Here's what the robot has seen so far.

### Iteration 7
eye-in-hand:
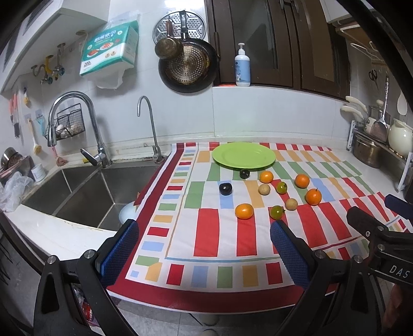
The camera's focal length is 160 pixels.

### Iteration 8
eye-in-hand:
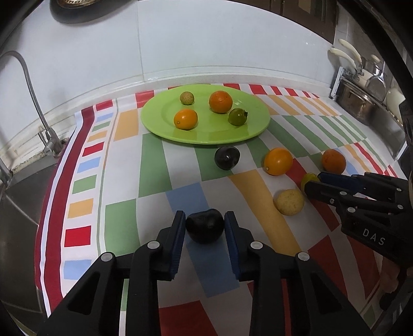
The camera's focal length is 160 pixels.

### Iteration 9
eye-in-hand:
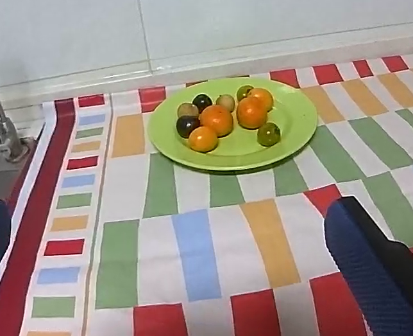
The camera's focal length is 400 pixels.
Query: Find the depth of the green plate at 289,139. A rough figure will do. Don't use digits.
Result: forty-seven centimetres
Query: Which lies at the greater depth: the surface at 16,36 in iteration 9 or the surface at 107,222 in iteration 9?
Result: the surface at 16,36 in iteration 9
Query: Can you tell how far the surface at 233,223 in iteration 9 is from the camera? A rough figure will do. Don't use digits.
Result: thirty-nine centimetres
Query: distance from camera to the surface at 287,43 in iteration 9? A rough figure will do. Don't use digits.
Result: sixty centimetres
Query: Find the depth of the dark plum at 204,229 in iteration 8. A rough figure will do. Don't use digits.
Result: eleven centimetres
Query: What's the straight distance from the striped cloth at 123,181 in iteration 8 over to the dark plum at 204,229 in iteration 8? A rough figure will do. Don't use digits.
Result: eleven centimetres
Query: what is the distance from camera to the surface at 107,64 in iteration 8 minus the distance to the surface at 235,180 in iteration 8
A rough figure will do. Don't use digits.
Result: five centimetres
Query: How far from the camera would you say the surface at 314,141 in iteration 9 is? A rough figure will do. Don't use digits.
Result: forty-eight centimetres
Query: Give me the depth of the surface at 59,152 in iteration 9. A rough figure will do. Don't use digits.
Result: fifty-one centimetres
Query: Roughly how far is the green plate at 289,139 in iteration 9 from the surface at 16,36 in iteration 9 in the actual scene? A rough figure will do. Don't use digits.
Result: forty-two centimetres
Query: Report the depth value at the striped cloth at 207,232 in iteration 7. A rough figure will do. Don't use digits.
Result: twenty-eight centimetres
